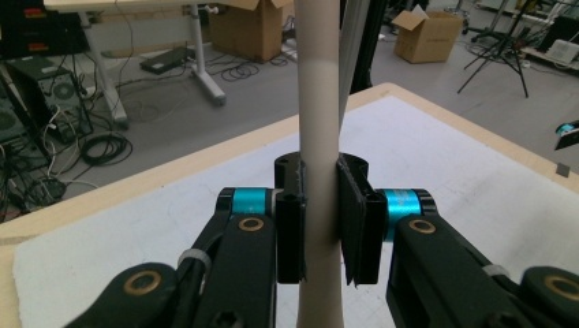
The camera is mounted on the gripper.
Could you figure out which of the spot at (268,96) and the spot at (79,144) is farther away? The spot at (268,96)
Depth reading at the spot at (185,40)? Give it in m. Approximately 1.90 m
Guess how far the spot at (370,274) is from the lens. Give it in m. Approximately 0.08 m
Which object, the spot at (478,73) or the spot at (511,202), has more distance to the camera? The spot at (478,73)
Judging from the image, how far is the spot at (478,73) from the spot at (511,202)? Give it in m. Approximately 2.63 m
